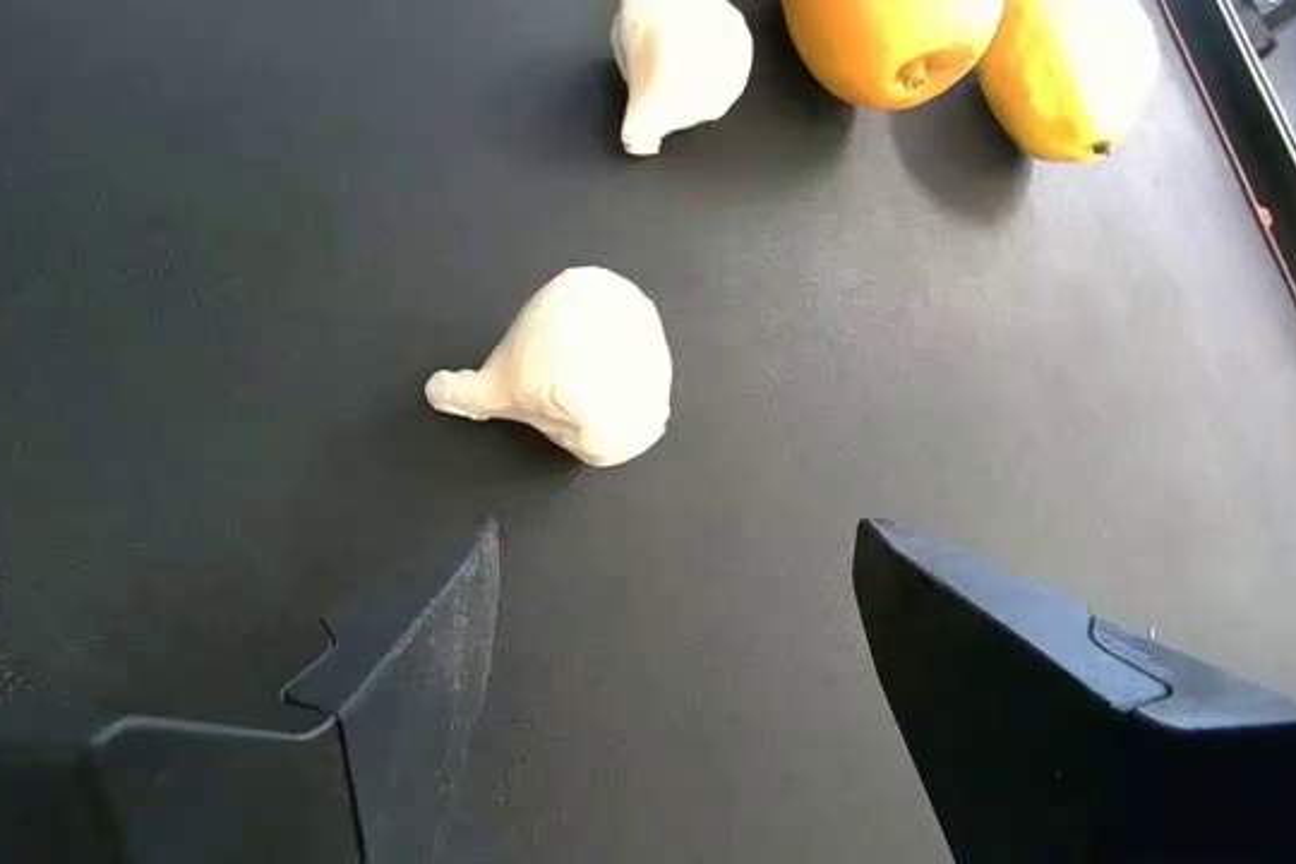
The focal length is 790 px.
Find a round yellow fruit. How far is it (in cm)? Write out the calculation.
Position in the image: (891, 49)
Opposite edges: (800, 55), (980, 55)
Size in the image = 980 − 800 = 180 px
Actual size ≈ 4.7 cm
Depth = focal length × actual size ÷ size in the image = 790 × 4.7 ÷ 180 = 20.6 cm
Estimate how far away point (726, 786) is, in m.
0.146
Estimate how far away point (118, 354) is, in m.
0.118
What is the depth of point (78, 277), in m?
0.119
